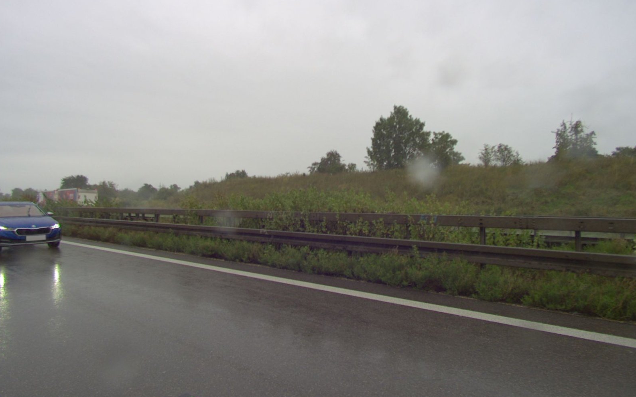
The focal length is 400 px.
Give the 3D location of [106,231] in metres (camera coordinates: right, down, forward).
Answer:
(-7.91, 1.21, 14.63)

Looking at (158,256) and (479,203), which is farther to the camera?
(479,203)

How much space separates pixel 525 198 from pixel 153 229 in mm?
26974

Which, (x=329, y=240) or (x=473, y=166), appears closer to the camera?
(x=329, y=240)

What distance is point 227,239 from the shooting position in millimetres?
10541

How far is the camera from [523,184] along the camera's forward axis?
3208cm

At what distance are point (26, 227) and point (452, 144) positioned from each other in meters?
58.3

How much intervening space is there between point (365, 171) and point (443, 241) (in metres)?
38.7

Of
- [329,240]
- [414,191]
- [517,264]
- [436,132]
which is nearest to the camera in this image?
[517,264]

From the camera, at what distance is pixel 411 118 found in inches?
2274

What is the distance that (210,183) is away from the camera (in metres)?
63.9

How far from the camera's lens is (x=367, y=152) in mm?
60134

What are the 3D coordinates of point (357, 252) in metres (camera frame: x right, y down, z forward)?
(0.80, 1.06, 8.21)

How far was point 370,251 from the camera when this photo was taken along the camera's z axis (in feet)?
25.0

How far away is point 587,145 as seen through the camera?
5488 cm

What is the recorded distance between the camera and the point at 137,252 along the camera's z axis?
12.5 m

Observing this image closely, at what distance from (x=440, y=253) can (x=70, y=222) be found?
54.9 ft

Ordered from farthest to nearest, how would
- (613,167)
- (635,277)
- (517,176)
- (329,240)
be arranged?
(517,176)
(613,167)
(329,240)
(635,277)

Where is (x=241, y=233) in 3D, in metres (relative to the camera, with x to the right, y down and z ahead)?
(-1.94, 0.86, 10.06)

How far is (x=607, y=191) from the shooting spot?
2780cm

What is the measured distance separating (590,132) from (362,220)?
61293 mm

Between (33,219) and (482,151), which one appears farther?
(482,151)

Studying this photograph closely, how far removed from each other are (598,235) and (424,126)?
52305 millimetres
